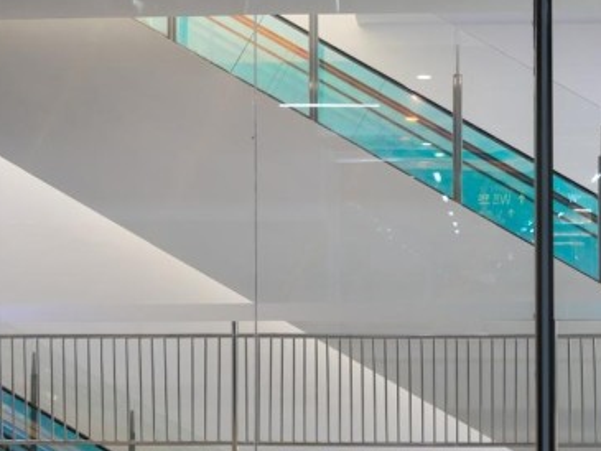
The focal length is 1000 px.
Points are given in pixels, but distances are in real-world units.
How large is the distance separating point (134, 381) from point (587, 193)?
287 centimetres

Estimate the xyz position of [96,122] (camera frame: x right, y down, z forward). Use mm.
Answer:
(-1118, -564, 5698)

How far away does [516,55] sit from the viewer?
17.3 feet

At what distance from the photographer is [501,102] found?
209 inches

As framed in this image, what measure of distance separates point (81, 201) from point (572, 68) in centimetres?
283

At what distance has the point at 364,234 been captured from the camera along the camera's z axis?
5.33 metres

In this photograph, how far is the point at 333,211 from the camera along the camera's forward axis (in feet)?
17.6

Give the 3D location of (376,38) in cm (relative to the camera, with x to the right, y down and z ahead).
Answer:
(41, -100, 543)

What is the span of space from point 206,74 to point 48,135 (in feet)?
3.13

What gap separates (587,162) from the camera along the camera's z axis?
17.7ft

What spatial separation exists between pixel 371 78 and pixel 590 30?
125 centimetres

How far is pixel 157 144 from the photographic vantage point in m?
5.61

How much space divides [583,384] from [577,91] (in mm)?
1692

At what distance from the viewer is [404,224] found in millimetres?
5316

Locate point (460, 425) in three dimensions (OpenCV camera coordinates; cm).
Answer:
(91, 114, 561)

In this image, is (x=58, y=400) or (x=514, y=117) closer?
(x=514, y=117)

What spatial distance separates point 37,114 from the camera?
5.74 metres

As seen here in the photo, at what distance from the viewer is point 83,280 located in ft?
18.7

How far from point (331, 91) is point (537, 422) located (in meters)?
2.05
